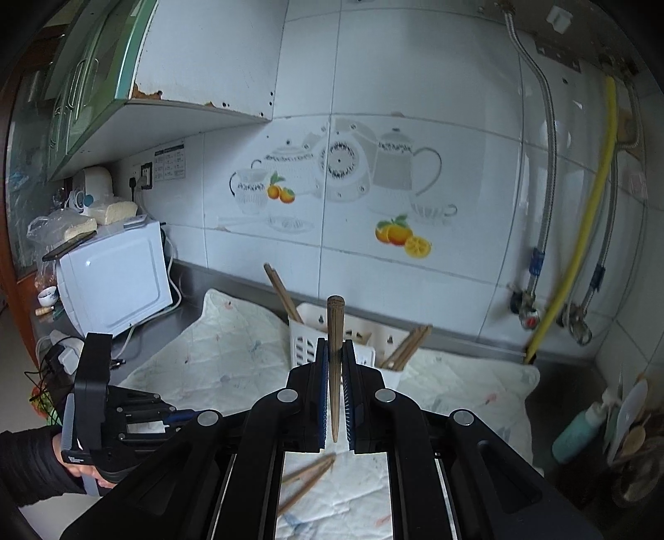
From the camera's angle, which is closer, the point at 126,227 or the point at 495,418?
the point at 495,418

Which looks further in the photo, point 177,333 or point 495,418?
point 177,333

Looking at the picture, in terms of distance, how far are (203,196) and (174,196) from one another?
0.135 m

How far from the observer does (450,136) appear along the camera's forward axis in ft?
1.058

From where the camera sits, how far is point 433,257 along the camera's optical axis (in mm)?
407

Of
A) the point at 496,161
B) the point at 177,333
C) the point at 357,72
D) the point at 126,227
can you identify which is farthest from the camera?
the point at 177,333

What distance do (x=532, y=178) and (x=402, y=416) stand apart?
0.429 m

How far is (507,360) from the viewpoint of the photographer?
0.382 metres

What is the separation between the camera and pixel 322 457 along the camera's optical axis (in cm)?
30.8

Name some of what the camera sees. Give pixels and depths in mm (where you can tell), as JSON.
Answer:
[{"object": "white microwave", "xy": [111, 278], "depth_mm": 435}, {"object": "yellow hose", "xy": [577, 258]}, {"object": "holder", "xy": [352, 345]}]

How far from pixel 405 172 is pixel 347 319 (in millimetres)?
259

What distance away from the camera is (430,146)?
342mm

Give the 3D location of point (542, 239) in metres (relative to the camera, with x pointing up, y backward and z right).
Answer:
(0.066, -0.287, 0.323)

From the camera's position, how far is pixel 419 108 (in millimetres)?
322

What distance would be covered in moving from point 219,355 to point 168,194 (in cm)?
48.7

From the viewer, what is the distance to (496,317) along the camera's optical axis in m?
0.395

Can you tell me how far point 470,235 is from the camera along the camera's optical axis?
36.9 cm

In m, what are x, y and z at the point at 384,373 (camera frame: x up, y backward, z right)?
(-0.133, -0.353, 0.077)
